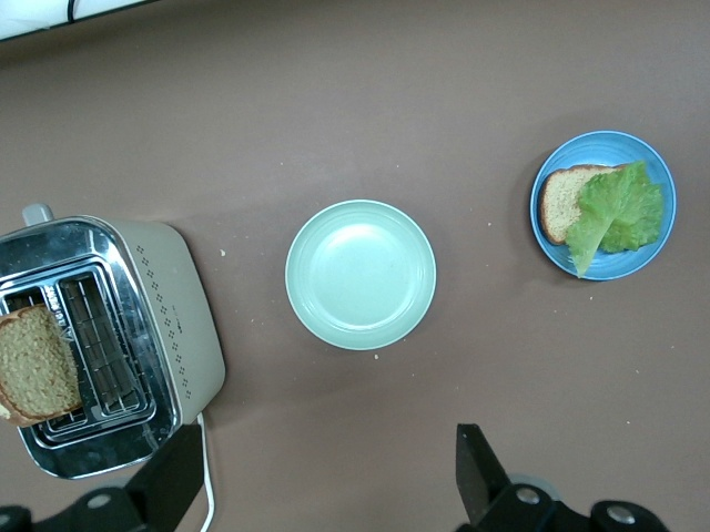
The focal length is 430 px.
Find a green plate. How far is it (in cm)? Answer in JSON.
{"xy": [362, 275], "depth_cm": 58.5}
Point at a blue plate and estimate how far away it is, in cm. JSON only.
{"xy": [635, 266], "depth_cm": 58.1}
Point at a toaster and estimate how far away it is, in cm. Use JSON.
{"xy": [166, 334], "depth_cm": 43.3}
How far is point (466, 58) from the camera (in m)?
0.57
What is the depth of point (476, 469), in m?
0.12
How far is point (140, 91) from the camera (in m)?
0.57
